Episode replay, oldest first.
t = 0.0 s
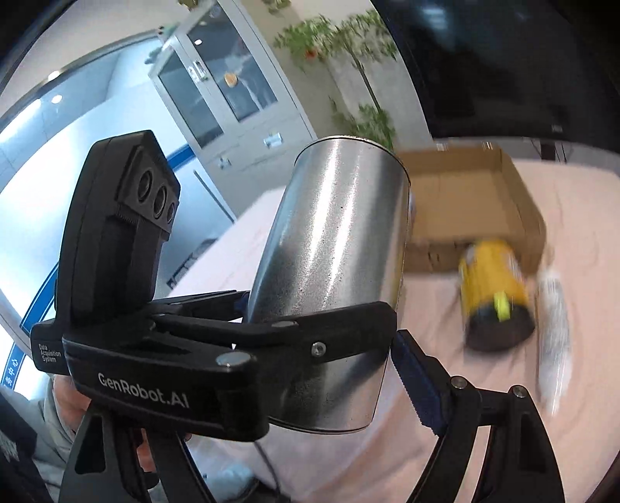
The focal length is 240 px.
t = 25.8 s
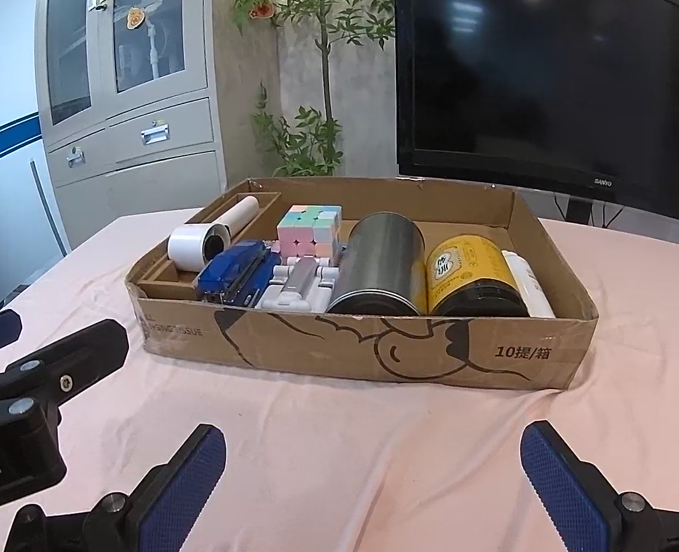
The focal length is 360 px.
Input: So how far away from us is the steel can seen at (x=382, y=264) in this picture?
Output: Around 0.311 m.
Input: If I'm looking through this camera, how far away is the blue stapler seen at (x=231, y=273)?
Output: Around 0.323 m.
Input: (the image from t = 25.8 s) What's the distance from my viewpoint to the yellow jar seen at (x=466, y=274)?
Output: Around 0.284 m.
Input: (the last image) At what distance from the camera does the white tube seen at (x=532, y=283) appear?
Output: Around 0.338 m.
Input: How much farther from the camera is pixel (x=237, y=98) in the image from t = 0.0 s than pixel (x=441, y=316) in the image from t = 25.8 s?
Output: 0.637 m.
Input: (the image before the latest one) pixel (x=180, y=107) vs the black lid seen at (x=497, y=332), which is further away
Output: Pixel (x=180, y=107).
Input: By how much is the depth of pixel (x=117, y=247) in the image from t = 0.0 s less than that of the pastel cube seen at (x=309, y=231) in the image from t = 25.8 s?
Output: 0.304 m.
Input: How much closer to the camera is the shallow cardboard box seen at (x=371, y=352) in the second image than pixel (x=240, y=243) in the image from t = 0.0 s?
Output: 0.458 m.
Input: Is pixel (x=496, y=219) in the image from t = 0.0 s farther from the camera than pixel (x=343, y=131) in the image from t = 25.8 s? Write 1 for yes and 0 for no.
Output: 0
